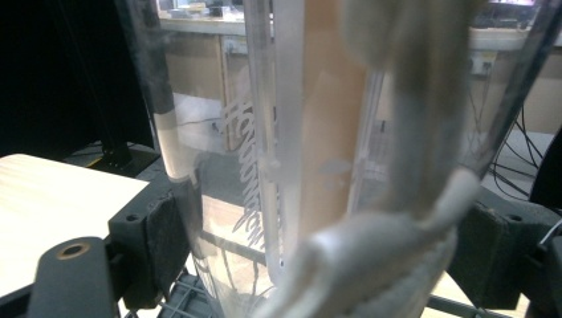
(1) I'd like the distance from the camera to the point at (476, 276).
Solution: Roughly 7.2 cm from the viewpoint.
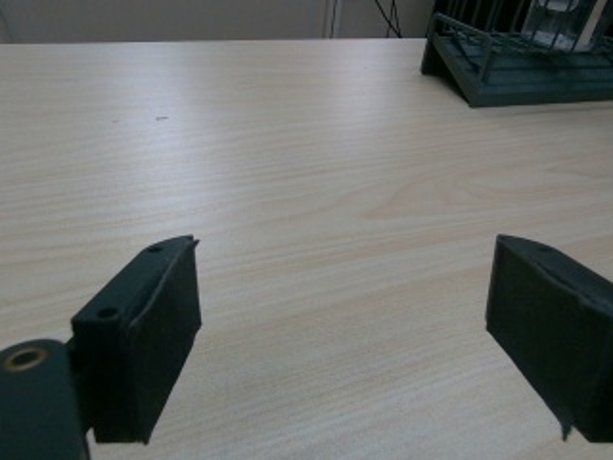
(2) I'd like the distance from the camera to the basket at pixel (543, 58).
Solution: Roughly 42.9 cm from the viewpoint.
